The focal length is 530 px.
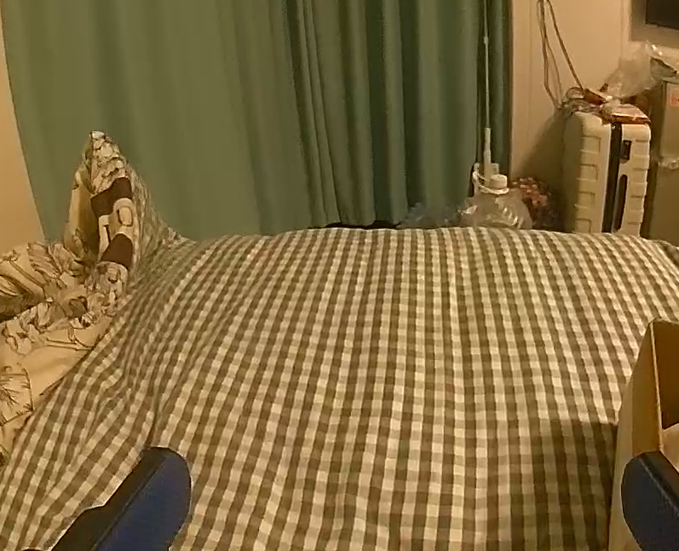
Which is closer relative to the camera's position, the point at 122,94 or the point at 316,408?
the point at 316,408

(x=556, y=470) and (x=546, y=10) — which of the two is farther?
(x=546, y=10)

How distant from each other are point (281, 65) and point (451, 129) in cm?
78.6

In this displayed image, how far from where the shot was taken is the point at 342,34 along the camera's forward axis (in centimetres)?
210.1

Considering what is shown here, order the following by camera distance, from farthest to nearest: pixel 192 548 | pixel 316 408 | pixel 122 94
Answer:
pixel 122 94
pixel 316 408
pixel 192 548

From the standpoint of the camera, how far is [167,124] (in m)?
1.24

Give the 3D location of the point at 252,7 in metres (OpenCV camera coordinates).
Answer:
(-0.331, -0.952, 1.683)

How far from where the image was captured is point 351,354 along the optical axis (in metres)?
0.52

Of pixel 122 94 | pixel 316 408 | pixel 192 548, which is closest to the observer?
pixel 192 548

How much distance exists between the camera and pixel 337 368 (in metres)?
0.51

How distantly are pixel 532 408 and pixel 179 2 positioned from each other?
130.1 centimetres

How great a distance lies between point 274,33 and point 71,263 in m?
1.61

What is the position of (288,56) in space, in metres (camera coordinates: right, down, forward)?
(-0.237, -0.936, 2.113)

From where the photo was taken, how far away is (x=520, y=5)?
1859 mm

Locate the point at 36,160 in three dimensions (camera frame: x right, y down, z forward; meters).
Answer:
(-0.539, -0.206, 0.801)

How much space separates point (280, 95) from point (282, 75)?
9.6 cm

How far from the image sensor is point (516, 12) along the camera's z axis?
187.8 centimetres

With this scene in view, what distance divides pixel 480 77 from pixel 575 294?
5.942 feet

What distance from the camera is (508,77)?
201.0 cm

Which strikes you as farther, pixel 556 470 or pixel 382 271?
pixel 382 271

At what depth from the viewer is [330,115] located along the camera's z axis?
7.425 ft

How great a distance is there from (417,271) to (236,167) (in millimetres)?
1128

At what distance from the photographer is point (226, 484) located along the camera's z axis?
0.40 m
